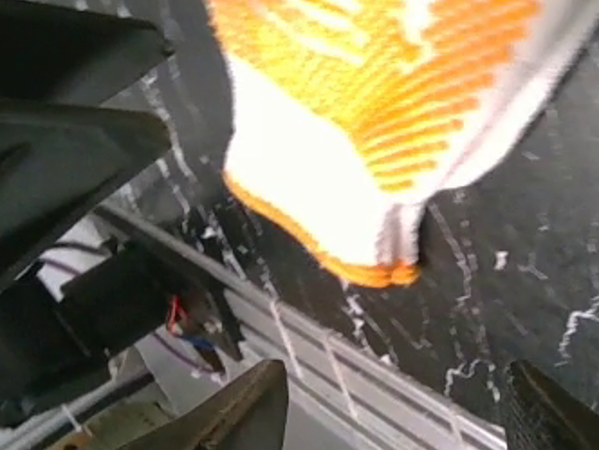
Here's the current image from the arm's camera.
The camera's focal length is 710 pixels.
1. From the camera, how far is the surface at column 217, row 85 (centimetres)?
roughly 31.0 cm
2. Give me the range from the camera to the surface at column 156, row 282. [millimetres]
roughly 518 mm
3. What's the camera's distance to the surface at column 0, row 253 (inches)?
roughly 8.5 in
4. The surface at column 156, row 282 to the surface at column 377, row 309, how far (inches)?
roughly 10.1 in
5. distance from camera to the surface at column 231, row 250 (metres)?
roughly 0.406 m
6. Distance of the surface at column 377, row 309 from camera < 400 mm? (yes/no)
yes
